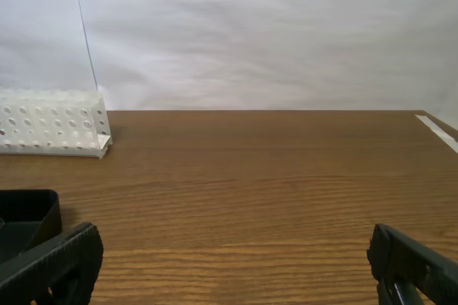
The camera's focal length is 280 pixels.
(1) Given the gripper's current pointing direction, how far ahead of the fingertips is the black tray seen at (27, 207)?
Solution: 0.143 m
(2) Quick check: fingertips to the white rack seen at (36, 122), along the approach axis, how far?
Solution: 0.286 m
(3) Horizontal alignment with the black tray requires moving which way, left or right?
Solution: left
